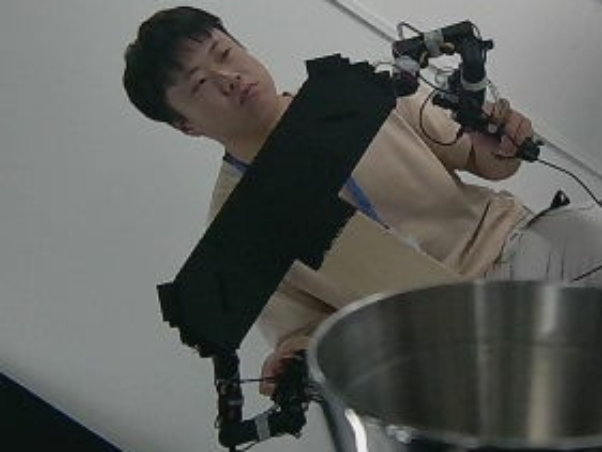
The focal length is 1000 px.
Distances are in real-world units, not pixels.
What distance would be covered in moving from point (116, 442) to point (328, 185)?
151.1 centimetres

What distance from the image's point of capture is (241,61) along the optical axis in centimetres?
178.9

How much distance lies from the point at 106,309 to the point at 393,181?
1.101 meters

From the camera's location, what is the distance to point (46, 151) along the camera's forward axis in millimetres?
2654

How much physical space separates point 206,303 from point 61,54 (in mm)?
1519

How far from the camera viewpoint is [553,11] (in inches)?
104.12

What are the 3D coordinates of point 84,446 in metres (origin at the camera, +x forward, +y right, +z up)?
(2.542, -0.516, -0.530)

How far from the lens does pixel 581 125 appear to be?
8.668 feet

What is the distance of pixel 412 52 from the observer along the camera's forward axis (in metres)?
1.371

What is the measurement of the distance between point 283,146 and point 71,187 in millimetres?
1443

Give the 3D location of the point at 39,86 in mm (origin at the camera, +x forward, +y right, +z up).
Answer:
(2661, -669, 362)

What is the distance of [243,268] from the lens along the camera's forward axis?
1.329m

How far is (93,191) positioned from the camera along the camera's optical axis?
104.30 inches

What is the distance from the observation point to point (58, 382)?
2.628 m

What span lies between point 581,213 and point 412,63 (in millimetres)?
434

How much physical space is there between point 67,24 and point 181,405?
3.371 feet

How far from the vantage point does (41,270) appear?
103.99 inches

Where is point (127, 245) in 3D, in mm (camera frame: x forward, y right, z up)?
(2642, -439, -47)
